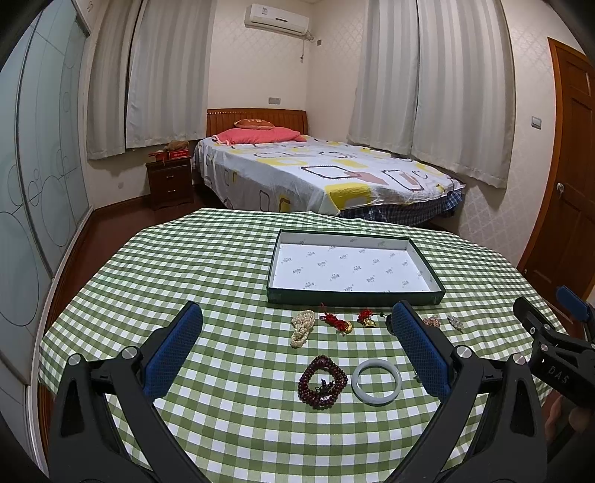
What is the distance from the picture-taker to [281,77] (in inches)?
95.31

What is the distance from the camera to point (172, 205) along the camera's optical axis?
203.2cm

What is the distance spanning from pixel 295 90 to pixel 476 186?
97.41 inches

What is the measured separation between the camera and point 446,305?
0.373m

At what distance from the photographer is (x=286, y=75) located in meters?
2.448

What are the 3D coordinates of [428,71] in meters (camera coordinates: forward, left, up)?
(1.287, -1.085, 1.408)

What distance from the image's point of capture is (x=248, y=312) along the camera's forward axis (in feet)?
1.162

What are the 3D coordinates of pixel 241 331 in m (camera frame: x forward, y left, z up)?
(0.319, 0.085, -0.137)

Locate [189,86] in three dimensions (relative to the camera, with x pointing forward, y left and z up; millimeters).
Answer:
(1801, 1126, 1601)

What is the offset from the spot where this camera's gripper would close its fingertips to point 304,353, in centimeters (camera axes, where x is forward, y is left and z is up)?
(16.2, -0.9, -12.3)

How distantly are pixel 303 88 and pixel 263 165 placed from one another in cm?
235.1

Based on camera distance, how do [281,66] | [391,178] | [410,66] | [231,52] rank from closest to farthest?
[391,178], [410,66], [231,52], [281,66]

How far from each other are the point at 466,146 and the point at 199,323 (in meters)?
1.923

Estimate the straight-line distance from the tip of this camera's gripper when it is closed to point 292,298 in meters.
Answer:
0.244

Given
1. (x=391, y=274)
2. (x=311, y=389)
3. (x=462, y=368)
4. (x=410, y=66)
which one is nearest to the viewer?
(x=462, y=368)

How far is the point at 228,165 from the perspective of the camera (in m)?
1.442

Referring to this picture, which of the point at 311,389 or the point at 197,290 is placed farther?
the point at 197,290

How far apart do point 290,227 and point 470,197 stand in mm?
1650

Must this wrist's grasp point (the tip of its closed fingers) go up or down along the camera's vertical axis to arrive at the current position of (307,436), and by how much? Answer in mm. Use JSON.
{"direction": "down", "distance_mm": 183}

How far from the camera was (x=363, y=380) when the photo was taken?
0.827 feet

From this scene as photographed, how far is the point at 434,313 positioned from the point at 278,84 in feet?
9.938

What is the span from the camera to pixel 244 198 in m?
1.284

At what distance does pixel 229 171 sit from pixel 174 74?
1510 mm

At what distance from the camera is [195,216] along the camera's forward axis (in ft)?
2.354

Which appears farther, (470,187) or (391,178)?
(470,187)

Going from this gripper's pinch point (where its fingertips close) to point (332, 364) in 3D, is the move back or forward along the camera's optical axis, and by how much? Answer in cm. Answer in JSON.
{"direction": "forward", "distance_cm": 14.2}

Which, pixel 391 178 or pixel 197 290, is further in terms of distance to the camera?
pixel 391 178
